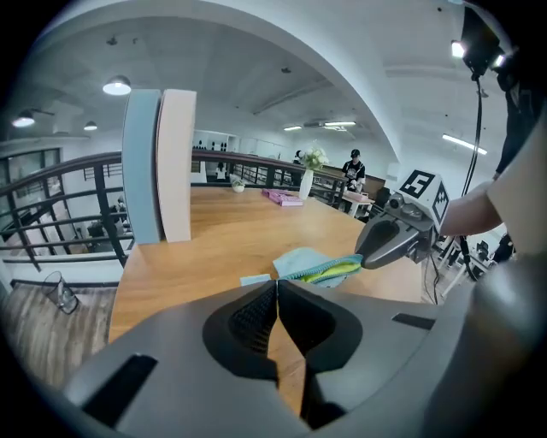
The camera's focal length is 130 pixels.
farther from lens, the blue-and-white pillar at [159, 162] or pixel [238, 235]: Pixel [238, 235]
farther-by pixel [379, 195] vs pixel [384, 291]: 3.568 m
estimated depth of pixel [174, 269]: 0.196 m
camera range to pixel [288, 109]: 4.025 m
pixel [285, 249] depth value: 0.330 m
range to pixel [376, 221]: 0.208 m
